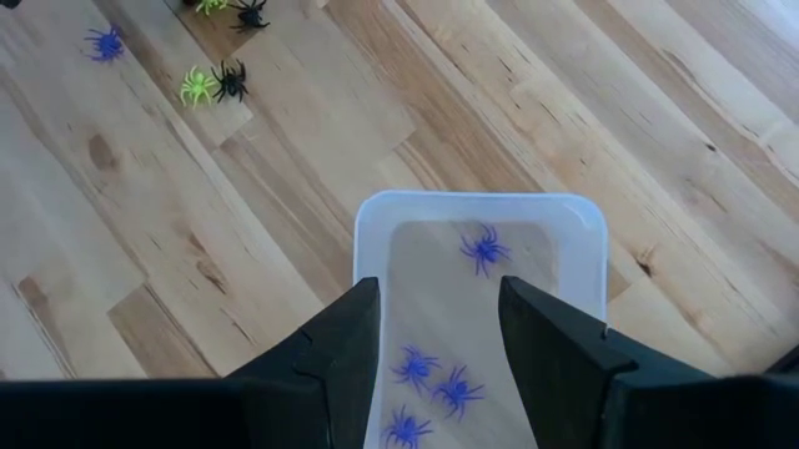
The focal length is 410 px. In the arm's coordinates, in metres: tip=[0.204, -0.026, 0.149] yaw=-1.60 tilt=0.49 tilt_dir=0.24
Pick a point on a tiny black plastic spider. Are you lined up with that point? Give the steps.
Tiny black plastic spider: pixel (231, 81)
Going straight down, the gripper lands at: (459, 278)
Error right in the picture ≈ -0.166 m
Error up in the picture ≈ 0.145 m
Picture right, in the arm's axes = (cos(yaw), sin(yaw)) = (cos(-1.60), sin(-1.60)) = (-0.029, -1.000)
Picture up, in the arm's axes = (-sin(yaw), cos(yaw)) = (1.000, -0.029)
Move = error right × picture right + error up × picture up = -0.166 × (-0.029, -1.000) + 0.145 × (1.000, -0.029) = (0.150, 0.162) m
Target = tip + move = (0.204, -0.026) + (0.150, 0.162) = (0.354, 0.136) m
Distance to move = √(0.150² + 0.162²) = 0.221 m
Lined up (within 0.02 m)? 0.221 ≥ 0.02, so no
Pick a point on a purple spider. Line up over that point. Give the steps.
Purple spider: pixel (483, 250)
Going straight down, the gripper lands at: (459, 278)
Error right in the picture ≈ 0.016 m
Error up in the picture ≈ 0.019 m
Picture right, in the arm's axes = (cos(yaw), sin(yaw)) = (cos(-1.60), sin(-1.60)) = (-0.029, -1.000)
Picture up, in the arm's axes = (-sin(yaw), cos(yaw)) = (1.000, -0.029)
Move = error right × picture right + error up × picture up = 0.016 × (-0.029, -1.000) + 0.019 × (1.000, -0.029) = (0.019, -0.017) m
Target = tip + move = (0.204, -0.026) + (0.019, -0.017) = (0.223, -0.043) m
Distance to move = √(0.019² + (-0.017)²) = 0.025 m
Lined up already (within 0.02 m)? 0.025 ≥ 0.02, so no
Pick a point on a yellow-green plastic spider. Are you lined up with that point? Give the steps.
Yellow-green plastic spider: pixel (197, 81)
Going straight down, the gripper lands at: (459, 278)
Error right in the picture ≈ -0.193 m
Error up in the picture ≈ 0.147 m
Picture right, in the arm's axes = (cos(yaw), sin(yaw)) = (cos(-1.60), sin(-1.60)) = (-0.029, -1.000)
Picture up, in the arm's axes = (-sin(yaw), cos(yaw)) = (1.000, -0.029)
Move = error right × picture right + error up × picture up = -0.193 × (-0.029, -1.000) + 0.147 × (1.000, -0.029) = (0.153, 0.189) m
Target = tip + move = (0.204, -0.026) + (0.153, 0.189) = (0.357, 0.163) m
Distance to move = √(0.153² + 0.189²) = 0.243 m
Lined up (within 0.02 m)? 0.243 ≥ 0.02, so no
